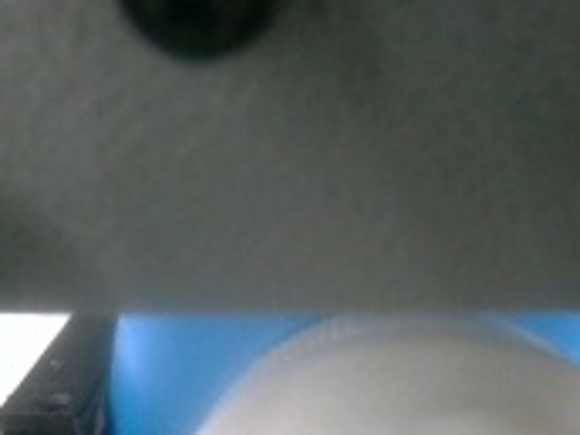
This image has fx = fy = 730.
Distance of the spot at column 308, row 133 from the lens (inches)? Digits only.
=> 2.0
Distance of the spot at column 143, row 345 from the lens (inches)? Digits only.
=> 3.0
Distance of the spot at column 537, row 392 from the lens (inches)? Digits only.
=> 2.2
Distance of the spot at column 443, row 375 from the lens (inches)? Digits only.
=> 2.2
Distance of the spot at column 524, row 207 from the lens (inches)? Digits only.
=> 2.1
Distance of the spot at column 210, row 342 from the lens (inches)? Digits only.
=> 2.8
